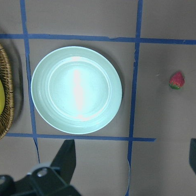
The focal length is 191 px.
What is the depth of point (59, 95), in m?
0.43
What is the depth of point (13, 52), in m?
0.41
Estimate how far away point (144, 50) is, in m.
0.41
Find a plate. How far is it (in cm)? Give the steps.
Pixel: (76, 89)
Edge pixels: (31, 90), (122, 90)
Apparent size = 122 − 31 = 91 px
Physical size ≈ 19.8 cm
Distance from the camera = focal length × physical size / apparent size = 191 × 19.8 / 91 = 41.6 cm
